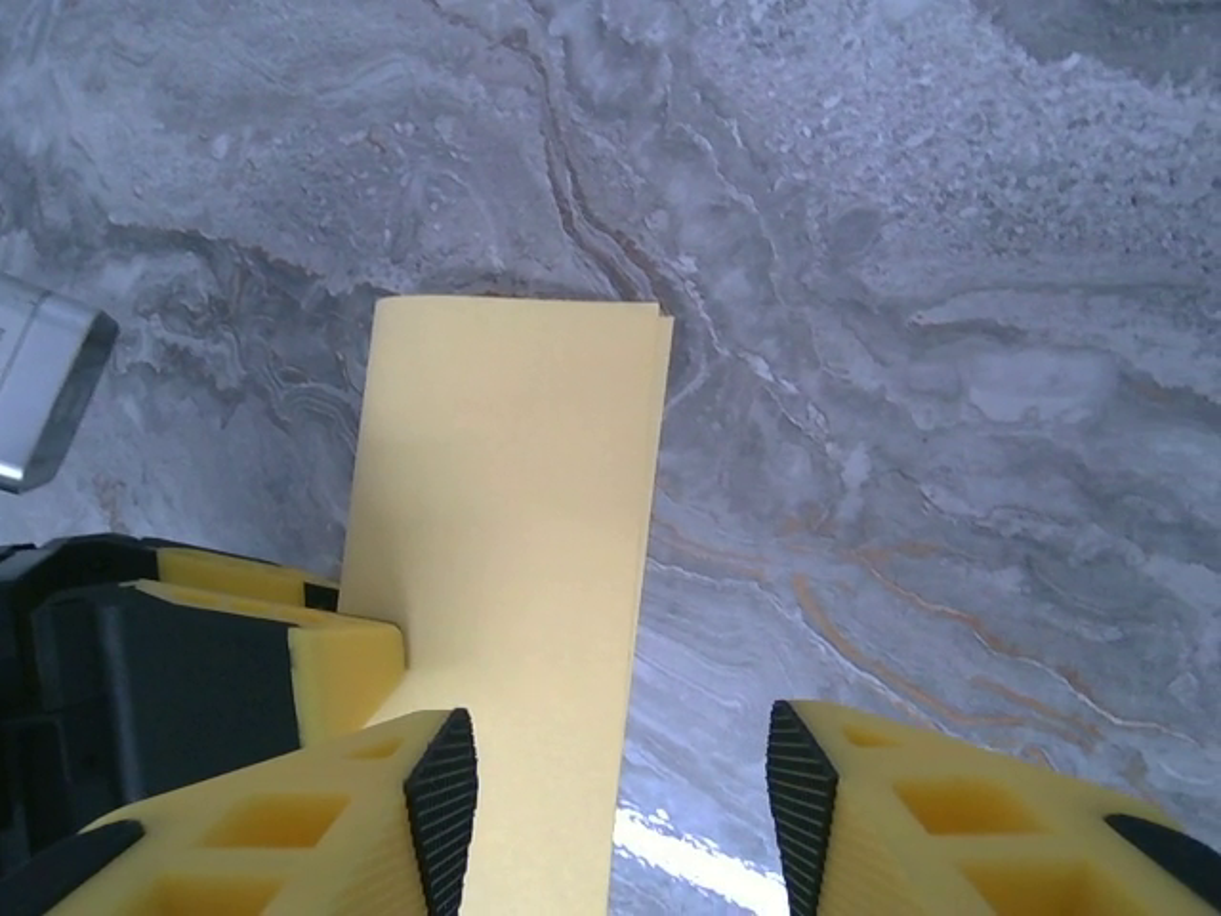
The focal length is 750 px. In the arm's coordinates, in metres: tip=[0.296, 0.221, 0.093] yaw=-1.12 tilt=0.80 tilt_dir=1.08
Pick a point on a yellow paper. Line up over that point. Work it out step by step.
Yellow paper: at (506, 457)
Where the gripper would land: (810, 674)
Offset right in the picture: about -0.078 m
Offset up in the picture: about 0.055 m
Picture right, in the arm's axes = (cos(yaw), sin(yaw)) = (cos(-1.12), sin(-1.12)) = (0.436, -0.900)
Picture up, in the arm's axes = (-sin(yaw), cos(yaw)) = (0.900, 0.436)
Move = offset right * picture right + offset up * picture up = -0.078 * (0.436, -0.900) + 0.055 * (0.900, 0.436) = (0.015, 0.094) m
Target = tip + move = (0.296, 0.221) + (0.015, 0.094) = (0.311, 0.315) m
Distance to move = sqrt(0.015^2 + 0.094^2) = 0.095 m
Lined up before moving (within 0.02 m)? 0.095 >= 0.02, so no
